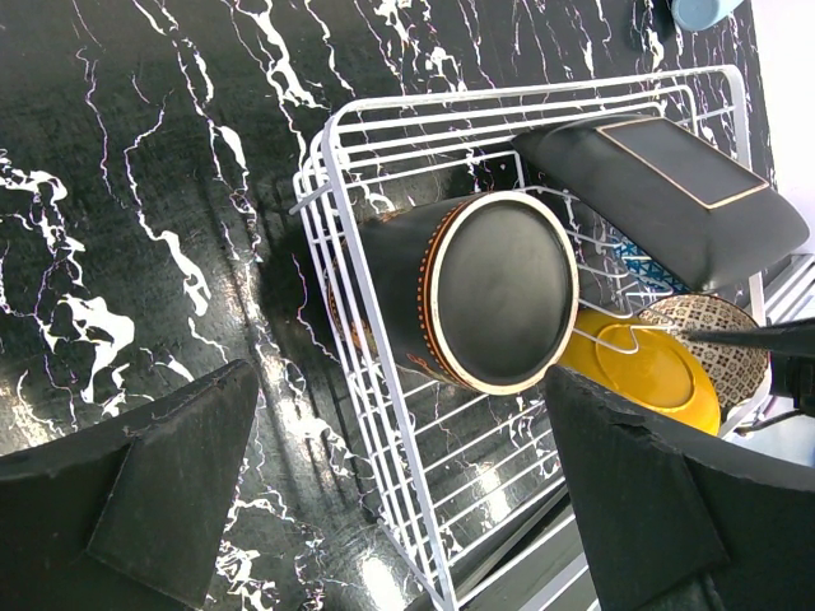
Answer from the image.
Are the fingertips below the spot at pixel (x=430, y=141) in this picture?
Yes.
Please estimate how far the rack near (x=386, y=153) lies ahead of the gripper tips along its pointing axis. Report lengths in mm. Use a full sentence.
The remaining forward travel before the fingers are even with the rack near (x=386, y=153) is 241 mm.
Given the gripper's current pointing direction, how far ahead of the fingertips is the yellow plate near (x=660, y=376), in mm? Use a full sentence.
Only counting the approach direction, the yellow plate near (x=660, y=376) is forward of the fingertip plane by 138 mm.
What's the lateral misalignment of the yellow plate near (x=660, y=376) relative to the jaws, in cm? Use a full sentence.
Seen from the wrist camera, the yellow plate near (x=660, y=376) is offset from the fingertips by 20.4 cm right.
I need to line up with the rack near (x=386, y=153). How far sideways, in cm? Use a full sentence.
The arm's lateral step to align the jaws with the rack near (x=386, y=153) is 1.6 cm left.
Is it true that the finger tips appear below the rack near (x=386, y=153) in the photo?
Yes.
